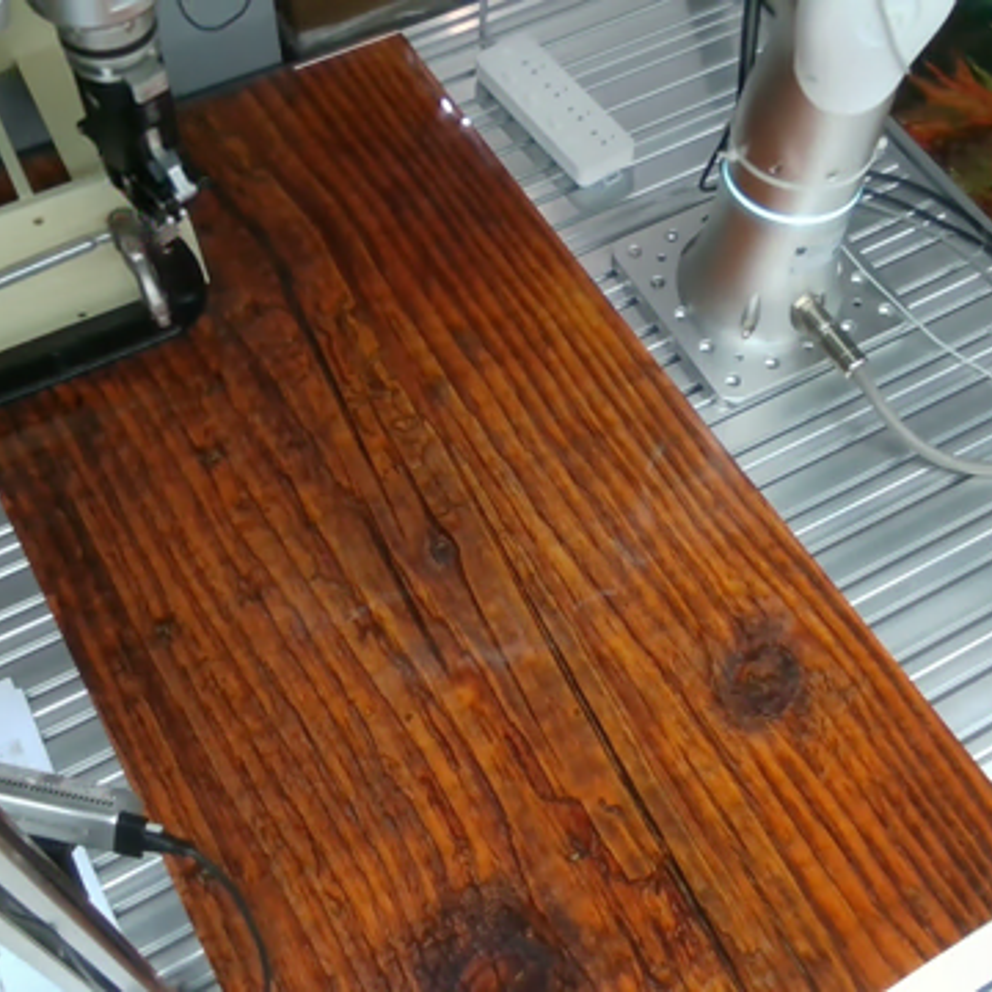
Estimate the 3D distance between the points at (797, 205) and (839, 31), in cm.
19.1
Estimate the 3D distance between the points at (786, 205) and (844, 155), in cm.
6.8
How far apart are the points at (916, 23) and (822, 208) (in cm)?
19.5
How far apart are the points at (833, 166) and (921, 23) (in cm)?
14.6
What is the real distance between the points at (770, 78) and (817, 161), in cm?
8.0
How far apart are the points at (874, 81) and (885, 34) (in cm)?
4.8
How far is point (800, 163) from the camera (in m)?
1.048
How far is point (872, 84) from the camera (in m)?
0.975
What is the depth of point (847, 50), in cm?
93.7
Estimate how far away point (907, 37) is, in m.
0.936
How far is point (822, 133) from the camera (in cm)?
101.7
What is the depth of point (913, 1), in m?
0.907
